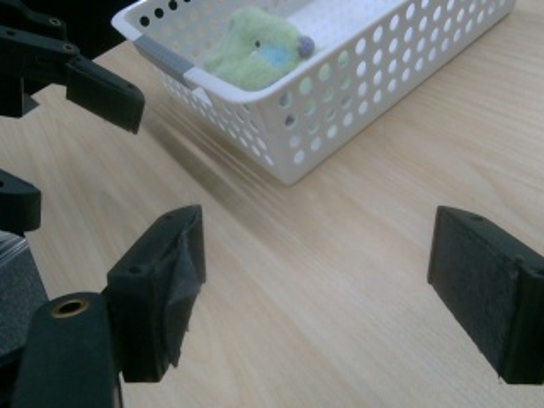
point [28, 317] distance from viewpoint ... 1069 millimeters
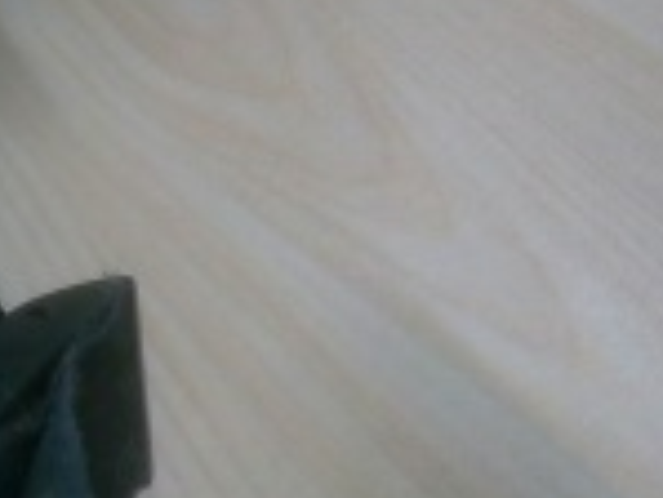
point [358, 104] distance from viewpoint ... 171 millimeters
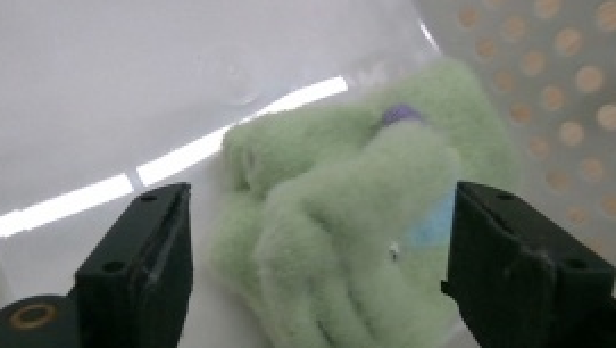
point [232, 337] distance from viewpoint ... 160 millimeters
